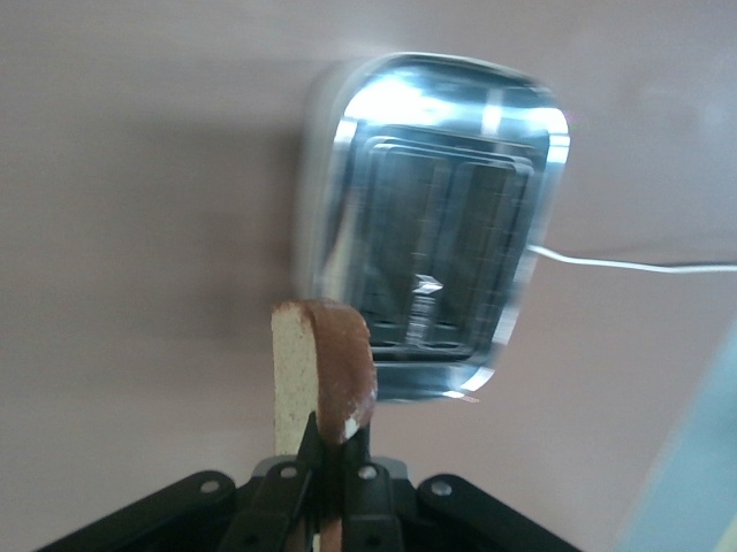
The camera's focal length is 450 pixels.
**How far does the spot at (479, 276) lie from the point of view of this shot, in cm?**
34.3

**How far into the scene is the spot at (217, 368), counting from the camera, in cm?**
50.8

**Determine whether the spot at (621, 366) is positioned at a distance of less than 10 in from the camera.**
No.

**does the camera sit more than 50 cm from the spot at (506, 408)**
Yes.

